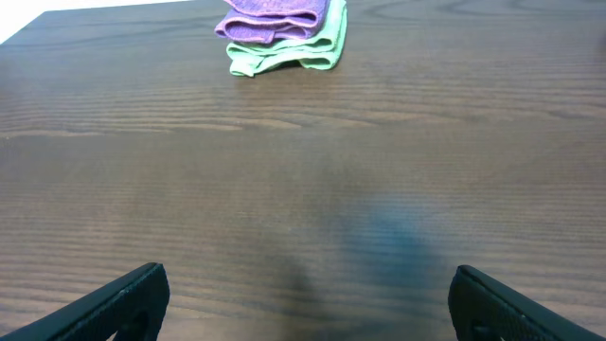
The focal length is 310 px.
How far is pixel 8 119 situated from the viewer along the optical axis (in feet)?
1.207

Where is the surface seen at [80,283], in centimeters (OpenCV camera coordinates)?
(-16.7, 8.4, 22.6)

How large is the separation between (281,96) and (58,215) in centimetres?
24.2

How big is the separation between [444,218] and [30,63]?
591 mm

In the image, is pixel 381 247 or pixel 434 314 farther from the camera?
pixel 381 247

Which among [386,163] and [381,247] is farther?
[386,163]

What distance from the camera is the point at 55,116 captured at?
36.2 centimetres

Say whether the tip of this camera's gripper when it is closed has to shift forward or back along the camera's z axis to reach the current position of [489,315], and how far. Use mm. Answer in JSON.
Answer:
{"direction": "back", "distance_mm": 20}

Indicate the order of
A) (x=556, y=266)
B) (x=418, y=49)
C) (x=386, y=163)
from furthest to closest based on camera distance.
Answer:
(x=418, y=49), (x=386, y=163), (x=556, y=266)

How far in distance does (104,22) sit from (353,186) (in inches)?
21.32

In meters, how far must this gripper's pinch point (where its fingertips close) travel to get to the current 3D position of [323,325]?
0.119

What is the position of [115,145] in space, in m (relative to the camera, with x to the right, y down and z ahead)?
(-0.198, -0.027, 0.320)

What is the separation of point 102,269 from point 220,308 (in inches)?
4.00

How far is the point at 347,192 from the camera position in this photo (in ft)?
0.843

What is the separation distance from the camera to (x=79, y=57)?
0.452 m

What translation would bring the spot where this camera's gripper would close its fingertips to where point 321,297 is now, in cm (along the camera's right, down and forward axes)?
(1.2, 5.1, 11.0)

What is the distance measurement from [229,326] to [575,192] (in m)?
0.276

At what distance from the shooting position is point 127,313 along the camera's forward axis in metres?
0.076

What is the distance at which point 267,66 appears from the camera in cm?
36.9

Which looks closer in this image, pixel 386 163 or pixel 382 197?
pixel 382 197

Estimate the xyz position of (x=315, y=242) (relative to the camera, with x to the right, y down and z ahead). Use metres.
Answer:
(0.008, 0.054, 0.230)

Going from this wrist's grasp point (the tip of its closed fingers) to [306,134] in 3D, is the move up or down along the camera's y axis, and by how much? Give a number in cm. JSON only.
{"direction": "up", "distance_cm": 7.0}

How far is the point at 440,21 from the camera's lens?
0.426 m

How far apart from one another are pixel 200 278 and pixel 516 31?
18.35 inches

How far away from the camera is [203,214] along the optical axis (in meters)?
0.256

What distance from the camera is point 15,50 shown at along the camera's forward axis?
48.4 cm

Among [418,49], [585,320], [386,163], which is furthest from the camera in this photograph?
[418,49]
